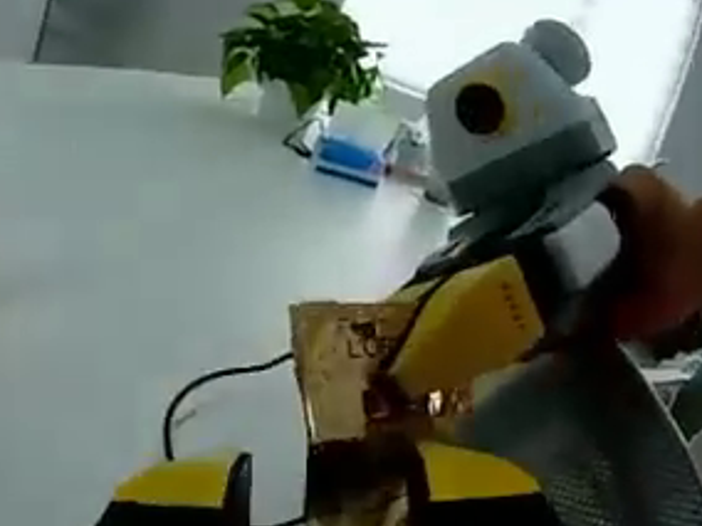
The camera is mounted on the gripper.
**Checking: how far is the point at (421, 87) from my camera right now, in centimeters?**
Its depth is about 244.1 cm.

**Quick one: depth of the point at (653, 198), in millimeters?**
Its depth is about 199 mm.

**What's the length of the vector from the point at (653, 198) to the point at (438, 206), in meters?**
Looks like 0.893 m.

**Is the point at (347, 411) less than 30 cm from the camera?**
yep

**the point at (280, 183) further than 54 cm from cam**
yep

